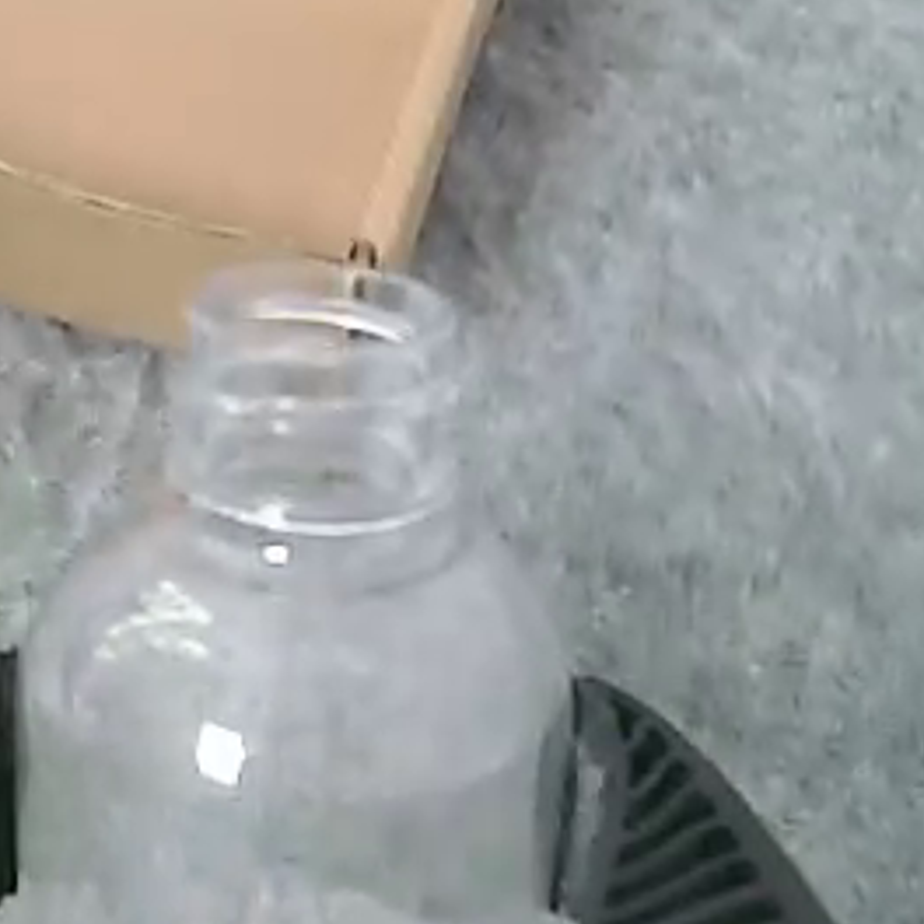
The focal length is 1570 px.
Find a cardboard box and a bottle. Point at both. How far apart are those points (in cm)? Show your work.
Cardboard box: at (89, 78), depth ~ 27.6 cm
Bottle: at (299, 684), depth ~ 12.2 cm
Offset in the image plane ~ 9.2 cm
Depth offset = 27.6 - 12.2 = 15.4 cm
Distance = sqrt(offset in the image plane**2 + depth offset**2) = sqrt(9.2**2 + 15.4**2) = 17.9 cm
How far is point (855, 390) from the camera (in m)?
0.26
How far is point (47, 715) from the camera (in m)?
0.12
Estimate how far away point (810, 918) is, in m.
0.10
